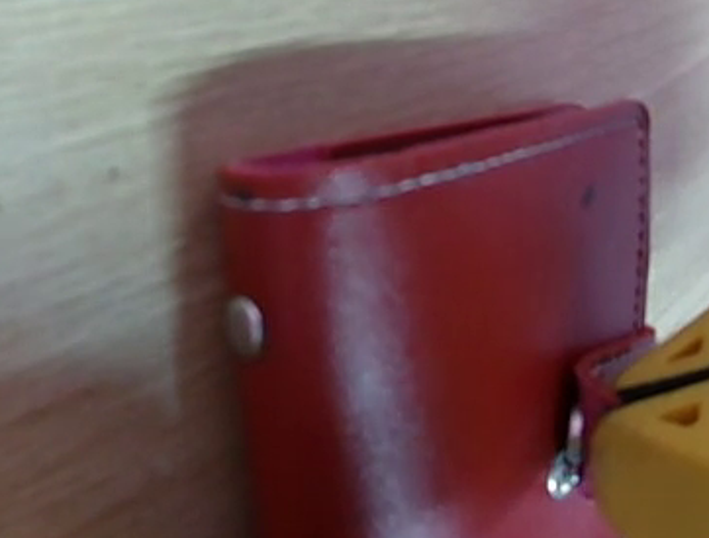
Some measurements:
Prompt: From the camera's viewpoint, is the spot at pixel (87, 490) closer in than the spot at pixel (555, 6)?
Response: yes

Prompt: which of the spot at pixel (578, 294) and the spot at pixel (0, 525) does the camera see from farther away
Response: the spot at pixel (578, 294)

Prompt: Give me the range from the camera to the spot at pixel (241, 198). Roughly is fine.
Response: 78 mm

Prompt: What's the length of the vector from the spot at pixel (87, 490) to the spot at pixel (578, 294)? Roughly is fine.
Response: 68 mm

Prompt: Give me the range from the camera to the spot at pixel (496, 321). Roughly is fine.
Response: 97 mm

